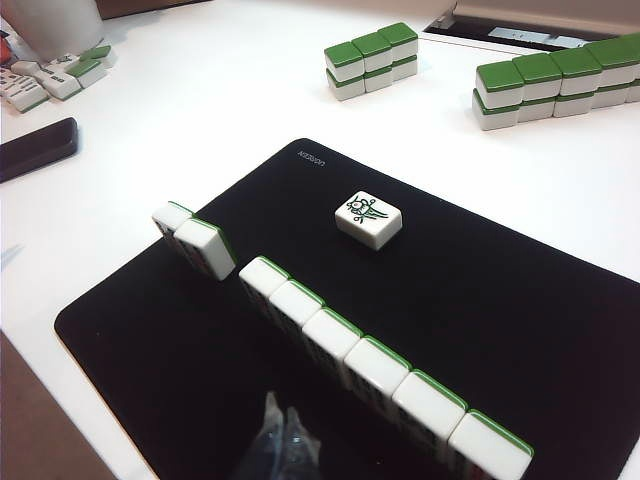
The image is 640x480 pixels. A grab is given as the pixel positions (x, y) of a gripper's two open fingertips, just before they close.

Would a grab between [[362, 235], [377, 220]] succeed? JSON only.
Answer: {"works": false, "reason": "too_narrow"}

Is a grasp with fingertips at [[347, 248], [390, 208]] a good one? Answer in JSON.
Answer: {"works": true}

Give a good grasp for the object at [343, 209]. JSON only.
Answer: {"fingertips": [[338, 203], [405, 256]]}

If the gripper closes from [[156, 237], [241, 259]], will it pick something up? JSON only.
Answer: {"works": true}

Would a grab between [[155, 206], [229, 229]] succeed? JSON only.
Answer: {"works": false, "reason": "slips"}

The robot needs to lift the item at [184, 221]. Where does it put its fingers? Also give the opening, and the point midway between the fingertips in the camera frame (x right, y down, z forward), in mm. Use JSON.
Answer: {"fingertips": [[156, 263], [240, 235]], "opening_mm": 70, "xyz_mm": [-103, 9, 369]}

